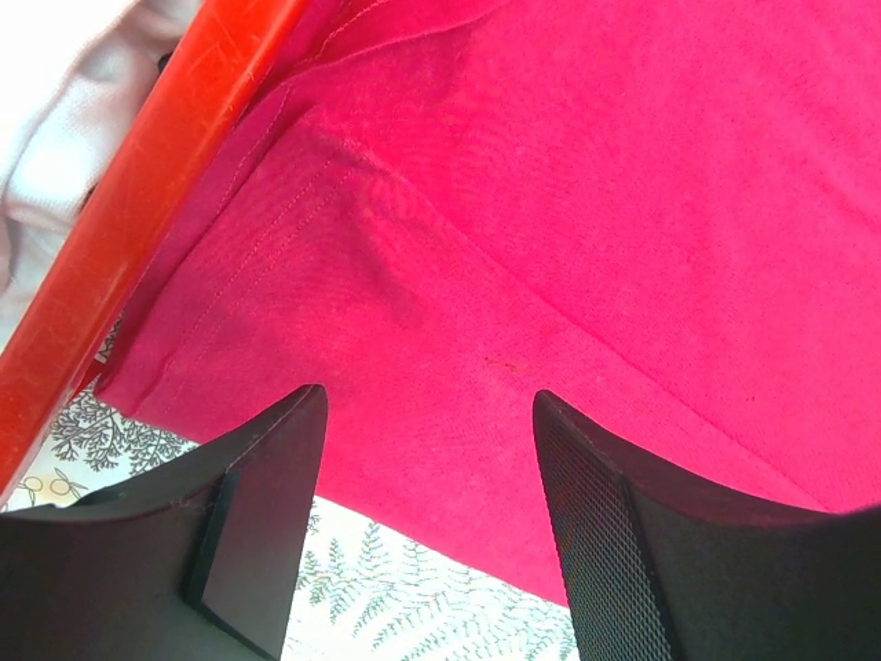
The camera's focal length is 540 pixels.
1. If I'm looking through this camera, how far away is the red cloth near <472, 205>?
19.1 centimetres
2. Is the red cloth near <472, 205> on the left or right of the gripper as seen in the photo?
right
